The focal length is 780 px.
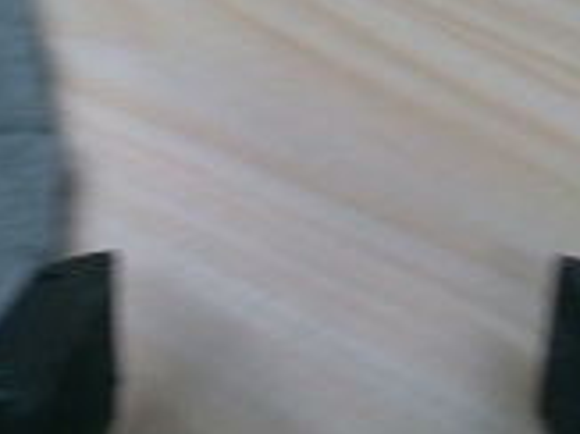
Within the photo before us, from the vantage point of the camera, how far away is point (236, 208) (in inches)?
4.93

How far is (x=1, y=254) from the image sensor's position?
120 mm

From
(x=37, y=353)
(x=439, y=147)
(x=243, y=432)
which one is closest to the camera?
(x=37, y=353)

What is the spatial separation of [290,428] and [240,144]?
1.93 inches

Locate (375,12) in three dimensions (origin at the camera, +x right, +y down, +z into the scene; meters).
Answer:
(0.016, -0.038, 0.146)

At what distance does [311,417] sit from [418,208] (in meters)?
0.038

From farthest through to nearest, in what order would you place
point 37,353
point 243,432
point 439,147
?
point 439,147
point 243,432
point 37,353

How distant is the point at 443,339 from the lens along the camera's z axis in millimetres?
115

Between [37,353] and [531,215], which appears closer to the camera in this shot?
[37,353]

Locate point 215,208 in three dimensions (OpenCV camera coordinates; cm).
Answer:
(-1.2, -0.1, 12.5)

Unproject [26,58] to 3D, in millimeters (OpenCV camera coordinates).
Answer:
(-48, -29, 139)

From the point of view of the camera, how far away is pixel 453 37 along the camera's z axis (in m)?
0.144

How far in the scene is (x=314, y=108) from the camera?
0.135 meters

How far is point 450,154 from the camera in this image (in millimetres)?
131

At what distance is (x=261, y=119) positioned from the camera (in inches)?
5.27

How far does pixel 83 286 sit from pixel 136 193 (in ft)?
0.149

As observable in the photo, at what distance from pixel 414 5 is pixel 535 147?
36 millimetres

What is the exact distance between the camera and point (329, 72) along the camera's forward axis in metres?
0.139

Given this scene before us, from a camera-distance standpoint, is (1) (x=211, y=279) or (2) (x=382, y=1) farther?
(2) (x=382, y=1)

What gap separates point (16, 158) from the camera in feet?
0.422

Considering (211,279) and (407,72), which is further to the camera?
(407,72)

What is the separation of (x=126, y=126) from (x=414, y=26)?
0.056m

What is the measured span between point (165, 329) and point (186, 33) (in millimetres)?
58
